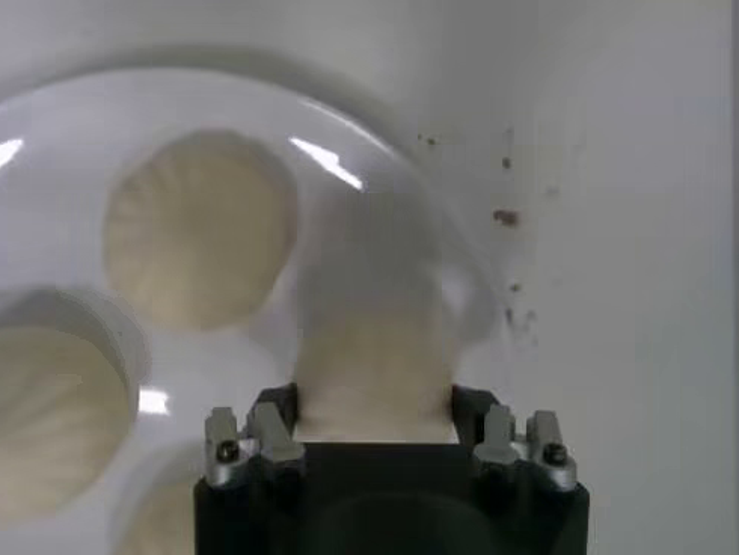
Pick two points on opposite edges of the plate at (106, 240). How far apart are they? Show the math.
Physical size ≈ 18.0 cm
Edge pixels: (43, 88), (198, 463)
Apparent size = √((198 - 43)² + (463 - 88)²) = 406 px
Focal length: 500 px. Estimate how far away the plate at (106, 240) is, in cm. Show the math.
Distance from the camera = focal length × physical size / apparent size = 500 × 18.0 / 406 = 22.2 cm
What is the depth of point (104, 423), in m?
0.21
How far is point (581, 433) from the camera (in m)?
0.28
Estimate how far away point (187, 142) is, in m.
0.22
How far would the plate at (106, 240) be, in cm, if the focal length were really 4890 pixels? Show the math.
Distance from the camera = focal length × physical size / apparent size = 4890 × 18.0 / 406 = 216.8 cm
